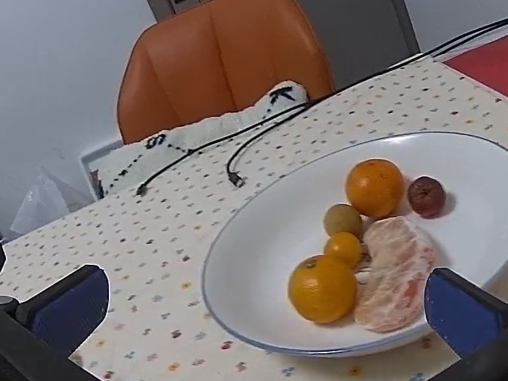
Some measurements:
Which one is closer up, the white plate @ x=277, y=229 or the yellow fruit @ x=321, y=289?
The yellow fruit is closer.

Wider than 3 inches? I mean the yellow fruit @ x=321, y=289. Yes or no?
no

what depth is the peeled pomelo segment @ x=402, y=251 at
About 10.5 inches from the camera.

